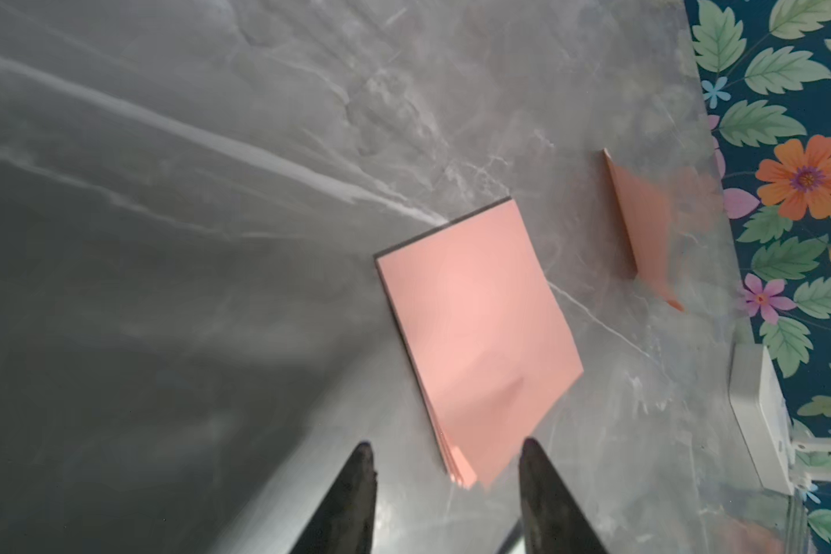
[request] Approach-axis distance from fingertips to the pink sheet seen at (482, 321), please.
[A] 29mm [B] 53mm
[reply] B
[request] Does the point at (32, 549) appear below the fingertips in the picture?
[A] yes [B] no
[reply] A
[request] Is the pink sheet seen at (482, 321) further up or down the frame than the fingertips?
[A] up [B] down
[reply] A
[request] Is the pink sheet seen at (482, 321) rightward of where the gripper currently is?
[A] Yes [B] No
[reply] A
